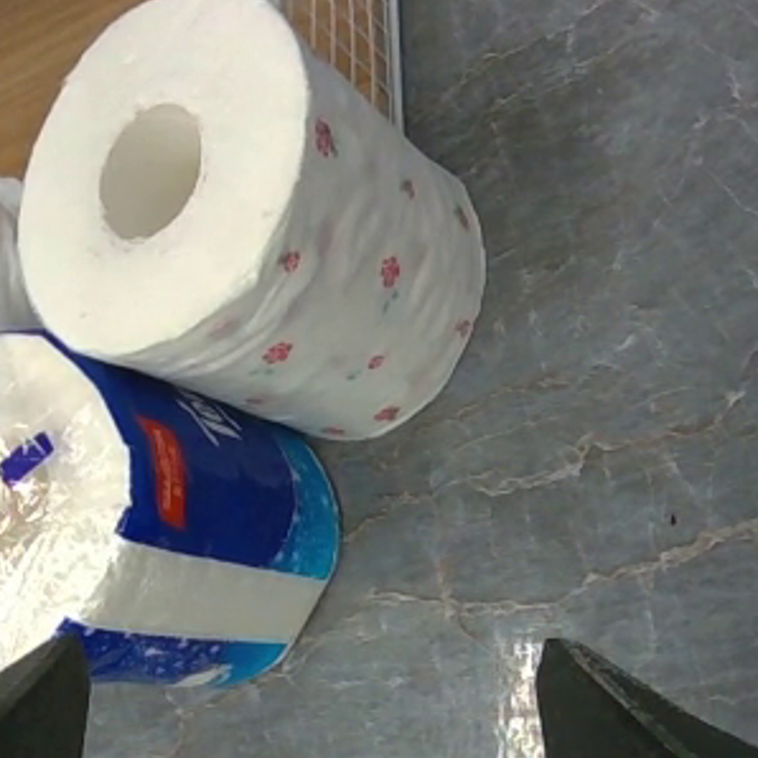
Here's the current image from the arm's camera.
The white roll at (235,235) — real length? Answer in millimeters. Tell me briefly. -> Best guess, 150mm.
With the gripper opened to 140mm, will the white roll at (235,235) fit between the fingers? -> Yes
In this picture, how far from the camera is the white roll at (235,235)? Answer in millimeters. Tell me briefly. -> 258mm or so.
